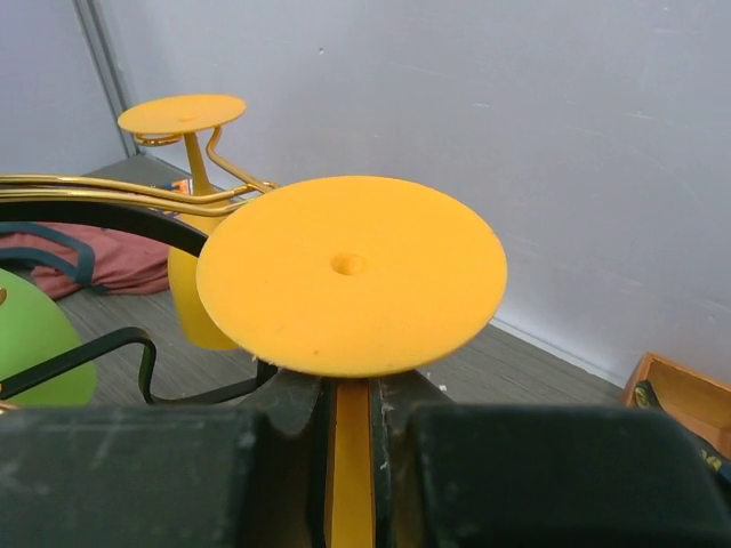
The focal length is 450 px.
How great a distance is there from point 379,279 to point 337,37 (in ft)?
1.46

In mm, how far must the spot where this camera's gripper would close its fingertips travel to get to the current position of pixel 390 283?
51

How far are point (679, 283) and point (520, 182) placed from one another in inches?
6.22

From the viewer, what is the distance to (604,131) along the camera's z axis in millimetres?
353

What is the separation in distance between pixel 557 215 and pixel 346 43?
0.28 meters

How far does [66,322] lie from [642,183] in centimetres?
42.7

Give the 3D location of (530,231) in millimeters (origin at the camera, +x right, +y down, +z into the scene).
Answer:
(167, -47, 436)

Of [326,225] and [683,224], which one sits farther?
[683,224]

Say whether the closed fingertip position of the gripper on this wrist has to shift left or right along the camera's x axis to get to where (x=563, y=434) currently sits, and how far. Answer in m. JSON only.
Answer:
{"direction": "right", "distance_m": 0.017}

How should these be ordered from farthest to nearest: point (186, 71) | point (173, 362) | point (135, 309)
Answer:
point (186, 71) → point (135, 309) → point (173, 362)

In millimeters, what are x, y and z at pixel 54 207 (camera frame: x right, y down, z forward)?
(-104, -24, 151)

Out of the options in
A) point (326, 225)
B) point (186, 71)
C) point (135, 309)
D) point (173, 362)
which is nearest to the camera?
point (326, 225)

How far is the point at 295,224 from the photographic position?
0.388 feet

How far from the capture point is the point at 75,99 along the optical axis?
0.76m

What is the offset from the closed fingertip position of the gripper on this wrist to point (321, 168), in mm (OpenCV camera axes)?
(-47, -161, 431)

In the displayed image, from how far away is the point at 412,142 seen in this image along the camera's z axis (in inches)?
18.61

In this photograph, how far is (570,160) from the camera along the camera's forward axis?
38.0 centimetres

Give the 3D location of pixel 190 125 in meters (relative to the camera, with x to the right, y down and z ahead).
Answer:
(-0.098, -0.089, 0.257)

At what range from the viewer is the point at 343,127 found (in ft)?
1.72

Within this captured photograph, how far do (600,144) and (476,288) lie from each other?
1.074 ft

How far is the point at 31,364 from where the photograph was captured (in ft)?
0.82

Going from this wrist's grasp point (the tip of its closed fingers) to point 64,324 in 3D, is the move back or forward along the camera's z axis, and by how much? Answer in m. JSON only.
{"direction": "forward", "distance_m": 0.123}

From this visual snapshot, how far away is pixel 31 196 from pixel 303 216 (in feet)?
0.31

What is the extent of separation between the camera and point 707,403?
0.38 meters

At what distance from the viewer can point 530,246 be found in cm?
44.4

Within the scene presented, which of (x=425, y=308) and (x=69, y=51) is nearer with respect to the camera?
(x=425, y=308)

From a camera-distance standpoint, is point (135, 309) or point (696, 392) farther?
point (135, 309)
